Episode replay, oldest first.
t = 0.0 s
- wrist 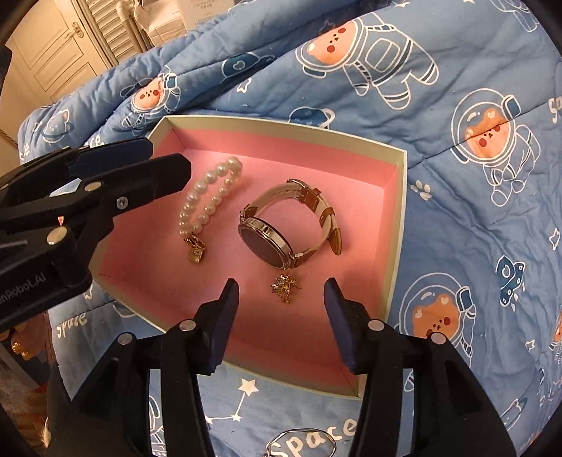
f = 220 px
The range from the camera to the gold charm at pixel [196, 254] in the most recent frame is 158 millimeters.
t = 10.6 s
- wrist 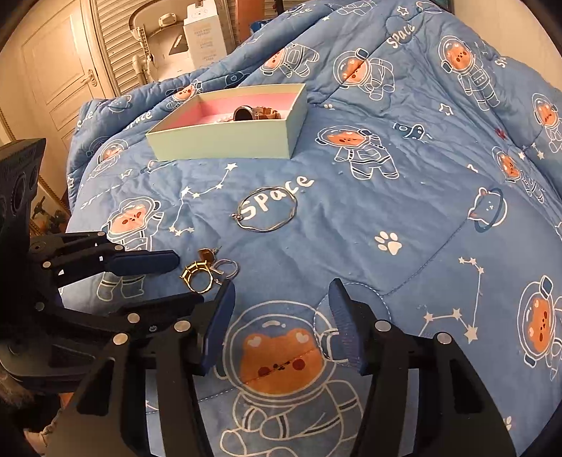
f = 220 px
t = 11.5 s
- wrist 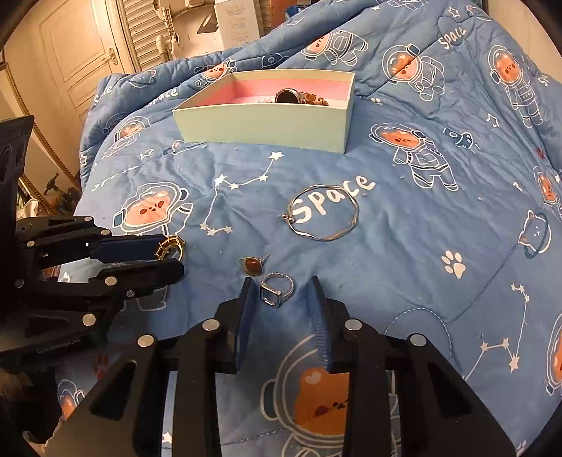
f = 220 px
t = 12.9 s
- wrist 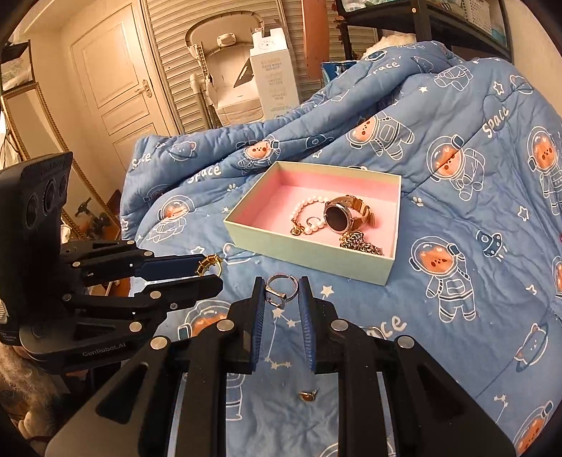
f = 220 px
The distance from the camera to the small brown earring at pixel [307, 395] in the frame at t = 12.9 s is 147 millimeters.
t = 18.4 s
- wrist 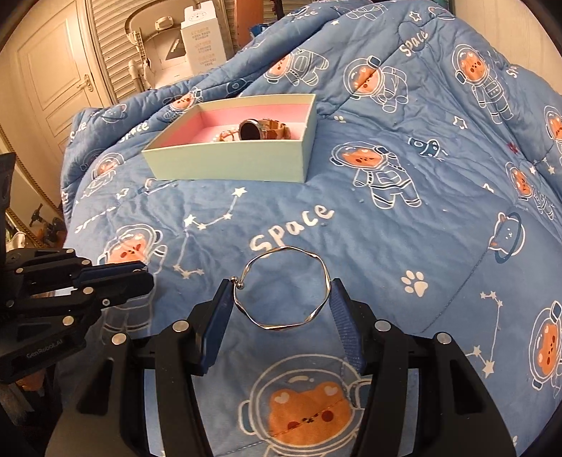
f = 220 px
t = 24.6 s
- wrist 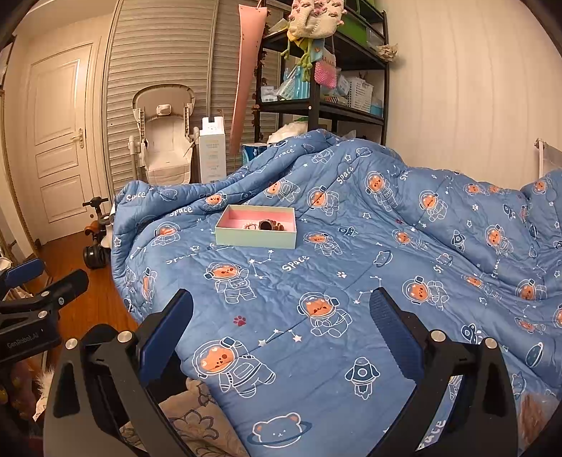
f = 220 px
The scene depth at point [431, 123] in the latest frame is 1083 millimeters.
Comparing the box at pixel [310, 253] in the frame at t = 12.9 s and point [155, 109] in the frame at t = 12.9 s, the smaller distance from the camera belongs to the box at pixel [310, 253] in the frame at t = 12.9 s.
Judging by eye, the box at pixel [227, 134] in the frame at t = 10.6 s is 223 millimeters from the camera.
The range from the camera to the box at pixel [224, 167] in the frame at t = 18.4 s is 220 millimeters.
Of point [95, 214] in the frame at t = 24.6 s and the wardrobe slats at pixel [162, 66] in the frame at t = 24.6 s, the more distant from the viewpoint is point [95, 214] in the frame at t = 24.6 s.
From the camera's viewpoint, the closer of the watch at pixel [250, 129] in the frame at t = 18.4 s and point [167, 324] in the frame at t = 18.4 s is point [167, 324] in the frame at t = 18.4 s.
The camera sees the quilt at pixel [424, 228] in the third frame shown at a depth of 135 millimeters.
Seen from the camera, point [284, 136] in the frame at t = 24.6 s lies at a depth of 1043 millimeters.
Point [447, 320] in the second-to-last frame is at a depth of 110 millimeters.
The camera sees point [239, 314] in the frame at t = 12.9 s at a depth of 91 millimeters.
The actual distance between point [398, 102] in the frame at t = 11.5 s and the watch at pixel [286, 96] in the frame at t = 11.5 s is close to 169 millimeters.
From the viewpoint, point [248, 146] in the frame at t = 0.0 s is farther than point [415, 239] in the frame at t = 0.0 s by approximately 27 millimeters.
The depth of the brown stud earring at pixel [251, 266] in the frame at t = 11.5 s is 129 millimeters.
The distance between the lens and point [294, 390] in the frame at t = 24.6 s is 222 millimeters.
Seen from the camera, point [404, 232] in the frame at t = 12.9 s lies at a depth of 255 millimeters.
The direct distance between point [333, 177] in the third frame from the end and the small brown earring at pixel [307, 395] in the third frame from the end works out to 289 millimeters.
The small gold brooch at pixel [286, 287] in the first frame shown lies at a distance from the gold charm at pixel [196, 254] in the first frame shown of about 72 millimeters.
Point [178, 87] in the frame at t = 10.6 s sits 370 millimeters from the camera.
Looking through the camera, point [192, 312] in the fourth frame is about 224 millimeters away.
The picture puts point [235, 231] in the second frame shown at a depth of 174 millimeters.
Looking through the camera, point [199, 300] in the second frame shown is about 127 millimeters away.
